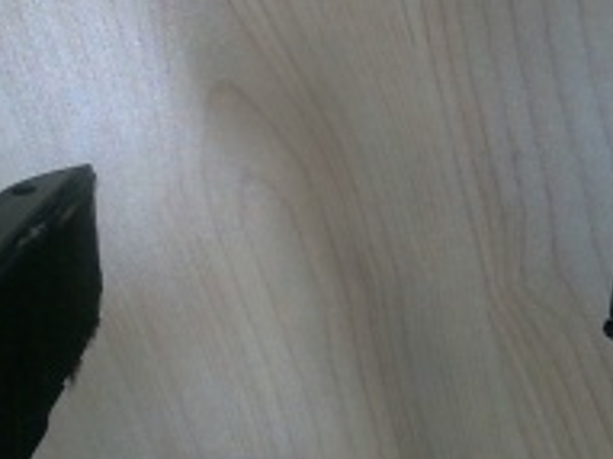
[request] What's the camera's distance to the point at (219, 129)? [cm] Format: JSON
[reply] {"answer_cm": 15.8}
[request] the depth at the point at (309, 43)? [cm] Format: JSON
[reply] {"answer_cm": 15.3}
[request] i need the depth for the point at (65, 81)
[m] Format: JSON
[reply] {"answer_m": 0.152}
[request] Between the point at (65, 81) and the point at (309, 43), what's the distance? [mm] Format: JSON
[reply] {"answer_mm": 55}
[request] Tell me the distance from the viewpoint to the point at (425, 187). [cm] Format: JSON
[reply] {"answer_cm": 16.5}
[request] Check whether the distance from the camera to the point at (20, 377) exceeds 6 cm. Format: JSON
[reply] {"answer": true}
